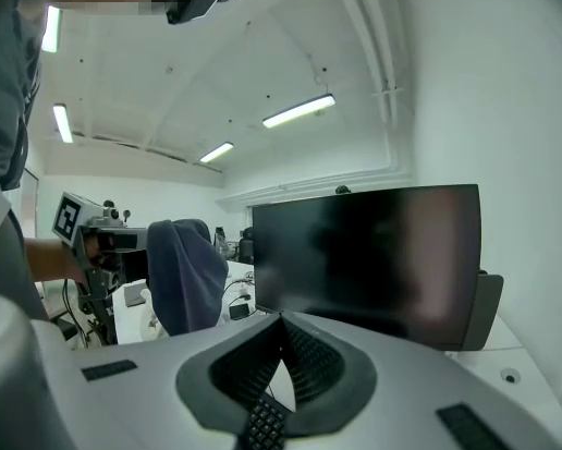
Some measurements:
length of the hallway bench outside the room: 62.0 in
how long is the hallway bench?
the hallway bench is 62.0 in long.
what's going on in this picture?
a wide-angle view of a white room with a gripper in the foreground, a large dark screen on a white desk, and someone's arm on the left by a device with a square marker and a dark cloth.
If I'm looking through this camera, how far away is point (190, 183), in feet?
15.0
Figure out the depth difference between point (339, 112) and the closer point (204, 86)
In feet, please.
1.9
From where the camera stands, is point (281, 123) or the dark monitor at (371, 260) closer?
dark monitor at (371, 260)
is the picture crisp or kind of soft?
kind of soft and blurry
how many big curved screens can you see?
just one
